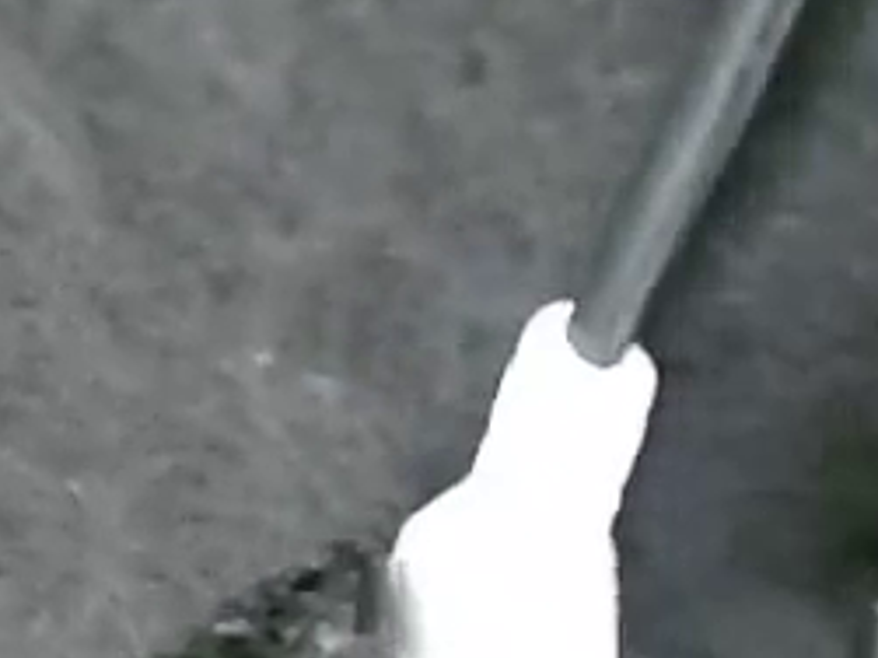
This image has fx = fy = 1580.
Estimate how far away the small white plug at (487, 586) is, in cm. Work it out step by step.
Real span ≈ 1.9 cm
Edges: (388, 576), (617, 600)
Apparent span = √((617 − 388)² + (600 − 576)²) = 230 px
Depth = focal length × real span ÷ apparent span = 1580 × 1.9 ÷ 230 = 13.1 cm
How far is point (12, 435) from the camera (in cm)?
13.4
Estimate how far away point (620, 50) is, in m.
0.093
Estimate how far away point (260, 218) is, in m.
0.109
